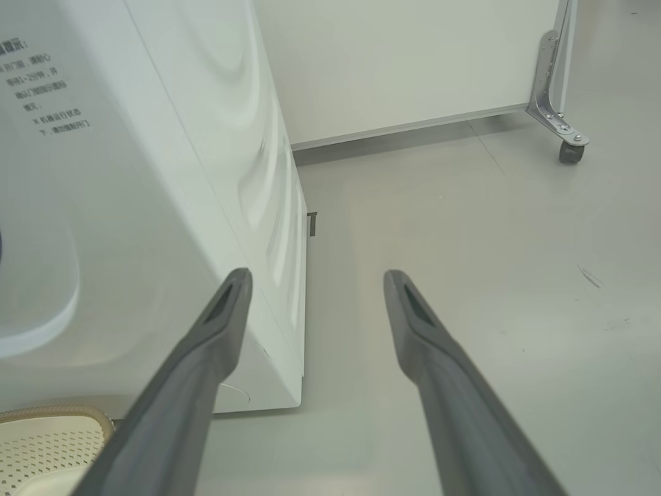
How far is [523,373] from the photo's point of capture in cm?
45.3

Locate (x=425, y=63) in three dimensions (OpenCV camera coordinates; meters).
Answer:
(0.191, -0.379, 0.704)

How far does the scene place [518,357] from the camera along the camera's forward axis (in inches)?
18.48

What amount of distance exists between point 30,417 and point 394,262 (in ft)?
1.794

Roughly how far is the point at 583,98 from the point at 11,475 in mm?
1378

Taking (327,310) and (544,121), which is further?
(544,121)

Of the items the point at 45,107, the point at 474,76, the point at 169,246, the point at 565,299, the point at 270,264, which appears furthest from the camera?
the point at 474,76

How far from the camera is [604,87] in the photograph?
94.4cm

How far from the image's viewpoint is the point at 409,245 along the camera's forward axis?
64.0 centimetres

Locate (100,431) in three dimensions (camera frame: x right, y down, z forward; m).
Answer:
(-0.257, 0.205, 0.354)

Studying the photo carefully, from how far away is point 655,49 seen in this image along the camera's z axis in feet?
3.493

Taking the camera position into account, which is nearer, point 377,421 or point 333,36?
point 377,421

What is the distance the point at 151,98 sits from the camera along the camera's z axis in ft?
0.587

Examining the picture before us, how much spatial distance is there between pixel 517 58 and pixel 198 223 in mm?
788

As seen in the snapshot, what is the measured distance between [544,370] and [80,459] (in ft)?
1.970

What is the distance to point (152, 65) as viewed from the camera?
0.183 m

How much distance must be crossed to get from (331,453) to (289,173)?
1.336ft

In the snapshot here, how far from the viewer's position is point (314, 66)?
0.682m

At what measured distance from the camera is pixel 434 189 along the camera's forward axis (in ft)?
2.445

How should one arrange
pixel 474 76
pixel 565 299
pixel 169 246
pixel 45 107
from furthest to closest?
pixel 474 76
pixel 565 299
pixel 169 246
pixel 45 107

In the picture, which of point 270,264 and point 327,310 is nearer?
point 270,264

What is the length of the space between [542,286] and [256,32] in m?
0.561

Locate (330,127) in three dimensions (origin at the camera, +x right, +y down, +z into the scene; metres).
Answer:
(-0.002, -0.276, 0.772)
